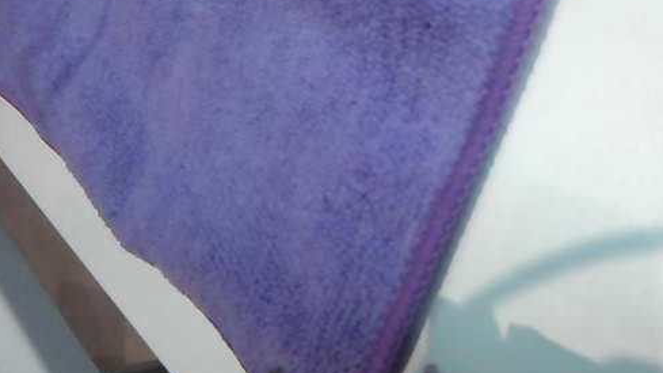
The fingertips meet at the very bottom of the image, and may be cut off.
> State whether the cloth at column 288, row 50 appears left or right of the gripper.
Pretty sure it's left.
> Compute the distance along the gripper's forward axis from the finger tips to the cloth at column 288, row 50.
That'd be 7.5 cm.
